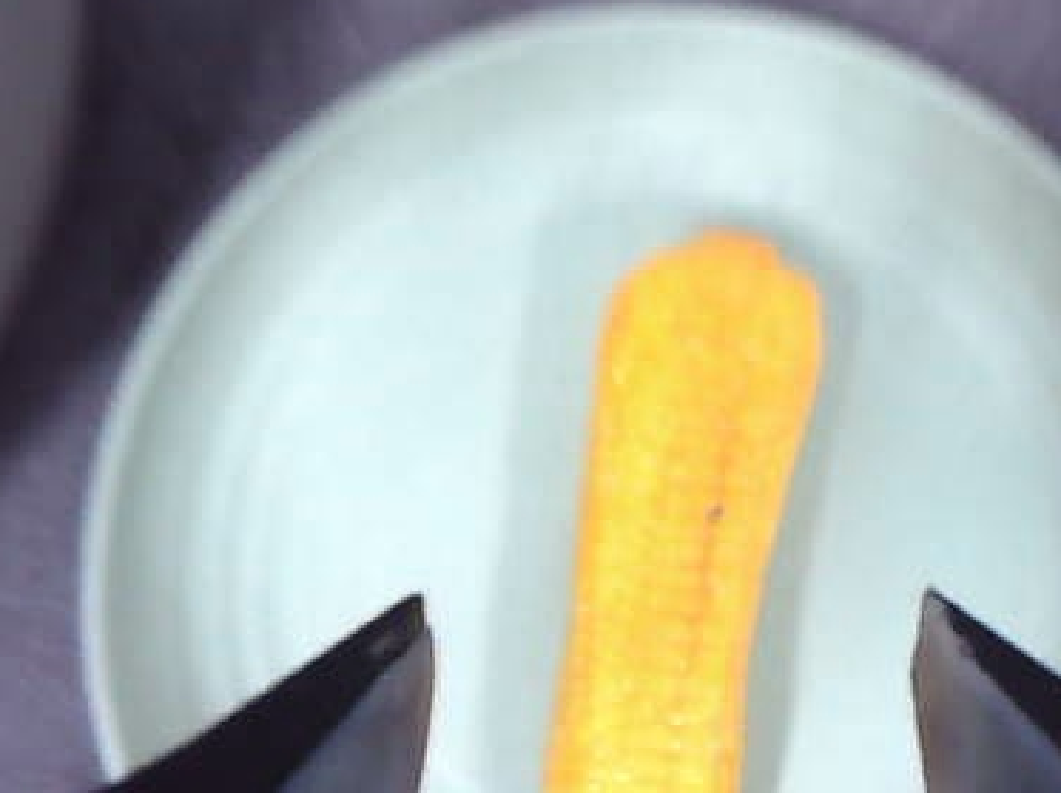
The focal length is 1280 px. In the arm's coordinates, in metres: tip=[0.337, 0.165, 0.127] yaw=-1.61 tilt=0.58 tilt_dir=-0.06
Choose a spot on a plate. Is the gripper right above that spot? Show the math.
Plate: at (999, 359)
Going straight down, the gripper lands at: (669, 635)
Offset right in the image ≈ 0.063 m
Offset up in the image ≈ 0.054 m
Image right, in the arm's axes = (cos(yaw), sin(yaw)) = (cos(-1.61), sin(-1.61)) = (-0.039, -0.999)
Image up, in the arm's axes = (-sin(yaw), cos(yaw)) = (0.999, -0.039)
Move = offset right * image right + offset up * image up = 0.063 * (-0.039, -0.999) + 0.054 * (0.999, -0.039) = (0.051, -0.065) m
Target = tip + move = (0.337, 0.165) + (0.051, -0.065) = (0.388, 0.100) m
Distance to move = sqrt(0.051^2 + (-0.065)^2) = 0.083 m
Lined up (within 0.02 m)? 0.083 >= 0.02, so no
